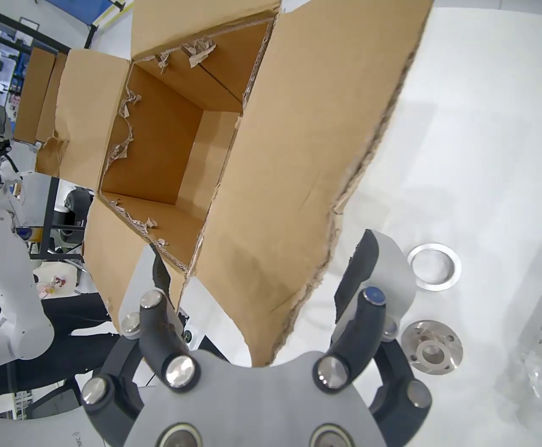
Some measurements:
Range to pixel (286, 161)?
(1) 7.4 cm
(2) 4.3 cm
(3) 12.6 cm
(3) 12.6 cm
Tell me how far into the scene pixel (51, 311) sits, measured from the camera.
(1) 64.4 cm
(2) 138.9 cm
(1) 64.4 cm
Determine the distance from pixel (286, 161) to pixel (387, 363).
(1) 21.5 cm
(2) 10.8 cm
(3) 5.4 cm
(2) 10.8 cm
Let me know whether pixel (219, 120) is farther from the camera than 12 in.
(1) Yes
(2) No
(1) Yes
